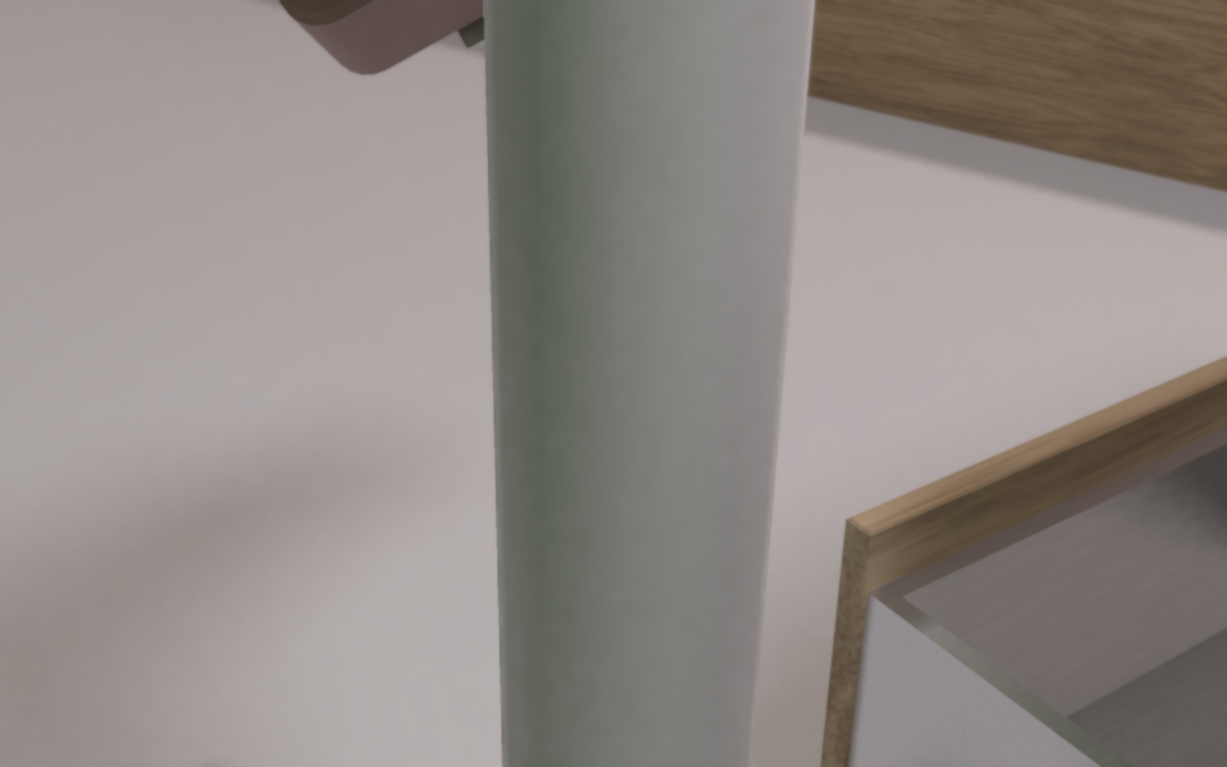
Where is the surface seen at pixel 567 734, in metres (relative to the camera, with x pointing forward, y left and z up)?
(0.329, 0.009, -0.068)

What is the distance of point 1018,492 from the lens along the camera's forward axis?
1.968ft

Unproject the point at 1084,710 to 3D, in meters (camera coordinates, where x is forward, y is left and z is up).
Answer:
(0.679, -0.189, -0.132)

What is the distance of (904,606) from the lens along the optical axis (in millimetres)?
566

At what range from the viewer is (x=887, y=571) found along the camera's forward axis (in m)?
0.573

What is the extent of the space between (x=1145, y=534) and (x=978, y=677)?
148mm

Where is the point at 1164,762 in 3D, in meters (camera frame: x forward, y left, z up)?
(0.654, -0.213, -0.147)

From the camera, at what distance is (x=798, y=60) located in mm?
266

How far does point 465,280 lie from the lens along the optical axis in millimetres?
1044

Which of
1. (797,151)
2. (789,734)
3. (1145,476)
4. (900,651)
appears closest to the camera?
(797,151)

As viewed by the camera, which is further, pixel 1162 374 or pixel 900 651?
pixel 1162 374

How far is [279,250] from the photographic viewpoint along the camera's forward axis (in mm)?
1076

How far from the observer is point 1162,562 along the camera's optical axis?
0.668 m

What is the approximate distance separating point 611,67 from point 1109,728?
0.498 m

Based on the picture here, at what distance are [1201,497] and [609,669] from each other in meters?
0.418

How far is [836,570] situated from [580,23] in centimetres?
57.0

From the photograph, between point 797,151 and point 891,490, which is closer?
point 797,151

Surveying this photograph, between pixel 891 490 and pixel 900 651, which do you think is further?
pixel 891 490

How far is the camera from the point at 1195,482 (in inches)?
25.82

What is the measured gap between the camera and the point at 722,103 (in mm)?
258

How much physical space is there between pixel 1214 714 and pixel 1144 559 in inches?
2.99

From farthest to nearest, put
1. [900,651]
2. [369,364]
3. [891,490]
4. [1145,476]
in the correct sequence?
[369,364]
[891,490]
[1145,476]
[900,651]

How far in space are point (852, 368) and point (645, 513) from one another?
0.674 m
